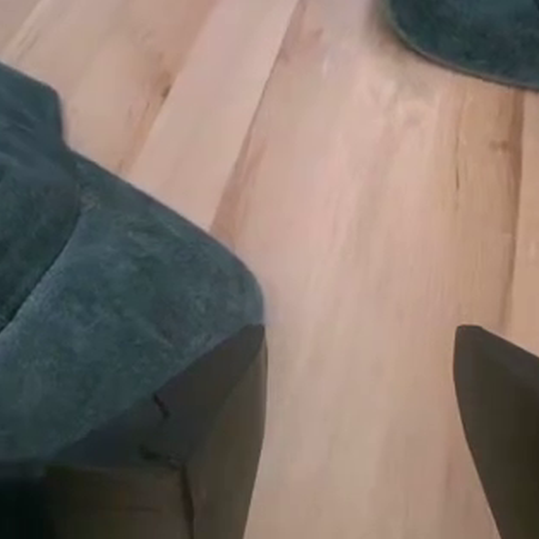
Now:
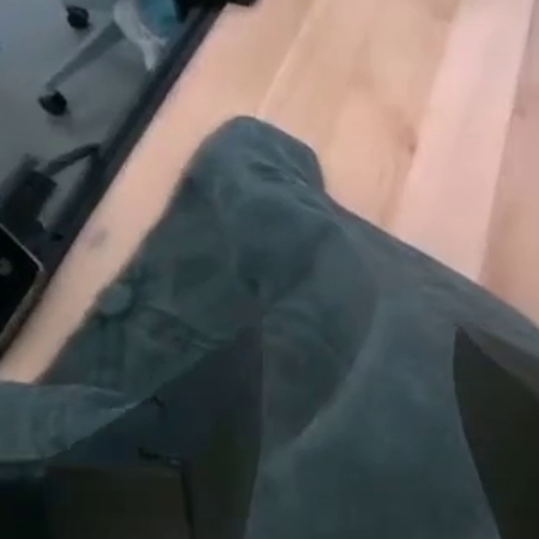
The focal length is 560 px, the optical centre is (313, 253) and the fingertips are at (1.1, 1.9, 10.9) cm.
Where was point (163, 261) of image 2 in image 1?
out of view
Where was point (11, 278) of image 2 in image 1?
out of view
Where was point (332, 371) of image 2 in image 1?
out of view
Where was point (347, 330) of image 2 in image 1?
[10, 277]
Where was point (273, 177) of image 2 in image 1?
out of view
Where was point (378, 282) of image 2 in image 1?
[74, 228]
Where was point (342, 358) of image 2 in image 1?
[5, 307]
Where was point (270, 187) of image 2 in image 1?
out of view
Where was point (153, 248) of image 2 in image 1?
out of view
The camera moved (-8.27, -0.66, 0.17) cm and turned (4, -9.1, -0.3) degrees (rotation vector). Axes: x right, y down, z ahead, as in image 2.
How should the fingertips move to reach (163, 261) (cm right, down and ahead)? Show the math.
Same point in image 1: out of view, so can't triangulate
Depth by eye ~ 26.3 cm
Right of the camera = (x - centre x) * depth / focal length = (163 - 313) * 26.3 / 560 = -7.0 cm
Down from the camera = (y - centre y) * depth / focal length = (261 - 253) * 26.3 / 560 = 0.4 cm
From the fingertips = (right, down, depth) - fingertips = (-7.0, 0.4, 26.3) - (1.1, 1.9, 10.9) = (-8.1, -1.5, 15.4) cm
Between the fingers? no
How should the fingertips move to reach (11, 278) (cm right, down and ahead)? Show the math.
Same point in image 1: out of view, so can't triangulate
Depth by eye ~ 24.2 cm
Right of the camera ~ -13.2 cm
Down from the camera ~ 1.1 cm
From the fingertips = (right, down, depth) - fingertips = (-13.2, 1.1, 24.2) - (1.1, 1.9, 10.9) = (-14.3, -0.8, 13.3) cm
Between the fingers? no
